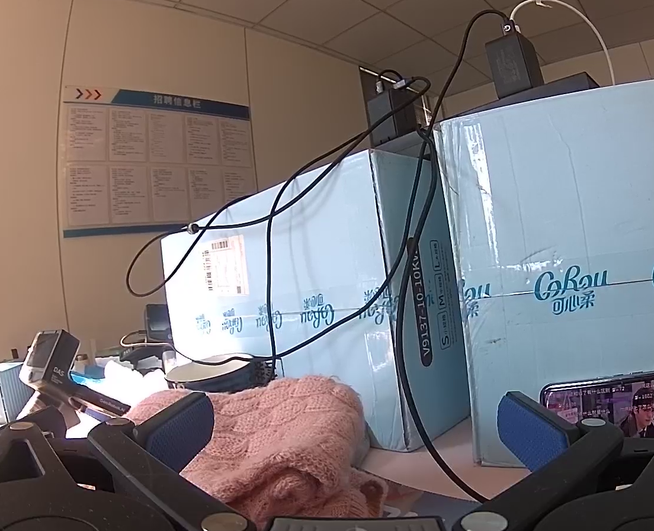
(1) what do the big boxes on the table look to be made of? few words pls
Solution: Cardboard
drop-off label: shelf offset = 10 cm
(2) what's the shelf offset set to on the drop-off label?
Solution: The shelf offset is set to 10 cm.
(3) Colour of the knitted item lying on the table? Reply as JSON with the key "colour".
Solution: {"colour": "pink"}
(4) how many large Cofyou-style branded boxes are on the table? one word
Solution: Two
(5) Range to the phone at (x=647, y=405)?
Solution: Maybe 9.0 in.
